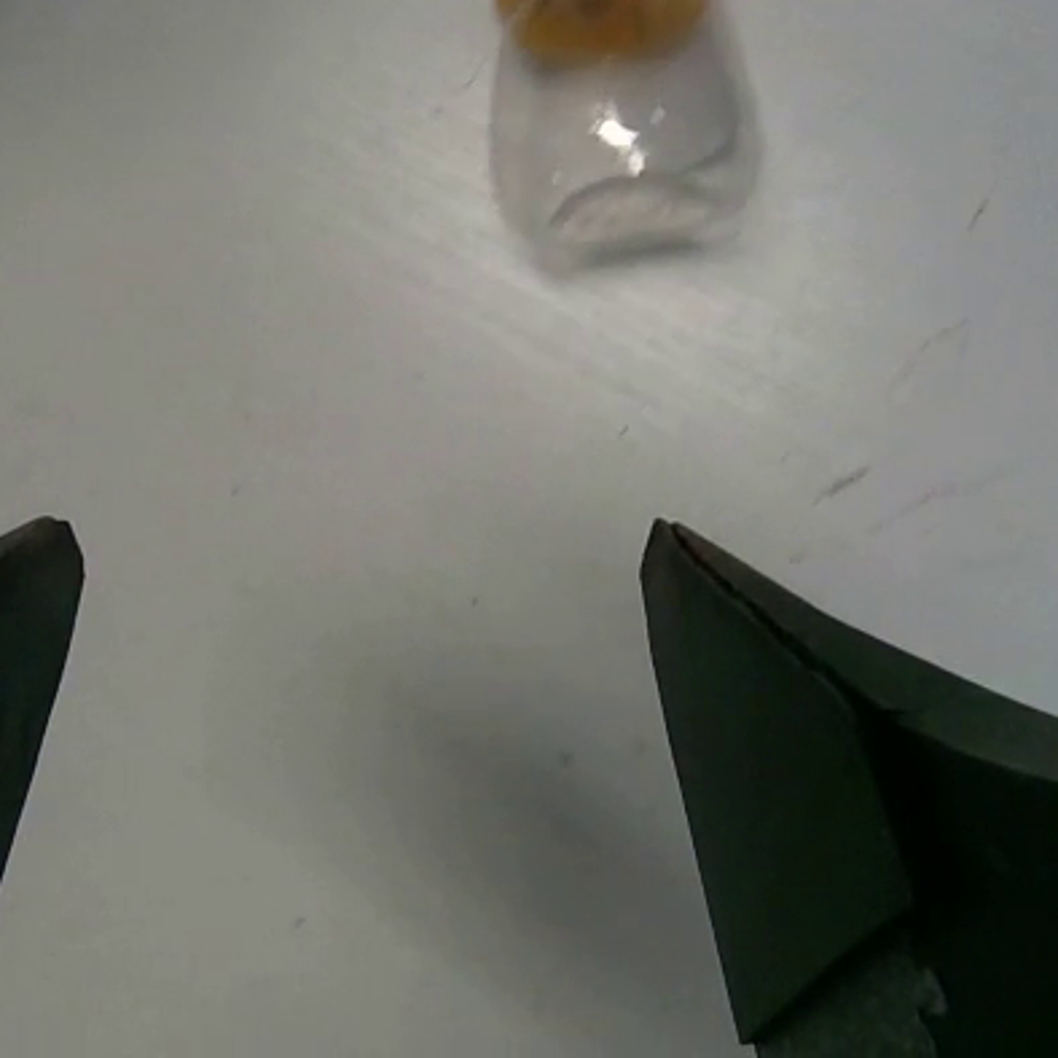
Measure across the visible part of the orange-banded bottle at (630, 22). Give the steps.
Physical span ≈ 6.4 cm
Opposite edges: (500, 22), (731, 22)
Span in pixels = 731 - 500 = 231 px
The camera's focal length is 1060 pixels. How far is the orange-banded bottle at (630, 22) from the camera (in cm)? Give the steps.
Distance = focal length * physical span / span in pixels = 1060 * 6.4 / 231 = 29.4 cm
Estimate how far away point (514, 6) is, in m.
0.281
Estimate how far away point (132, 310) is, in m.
0.340
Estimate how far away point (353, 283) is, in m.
0.322
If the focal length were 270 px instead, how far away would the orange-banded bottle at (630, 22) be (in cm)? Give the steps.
Distance = focal length * physical span / span in pixels = 270 * 6.4 / 231 = 7.5 cm
